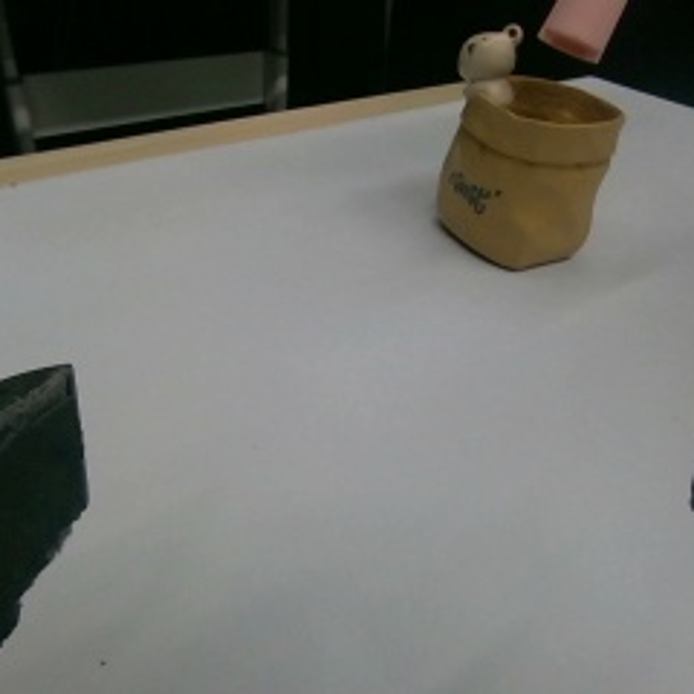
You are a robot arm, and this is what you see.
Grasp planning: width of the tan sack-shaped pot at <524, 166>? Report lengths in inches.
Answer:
2.9
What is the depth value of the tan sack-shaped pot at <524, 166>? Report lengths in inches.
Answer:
11.5
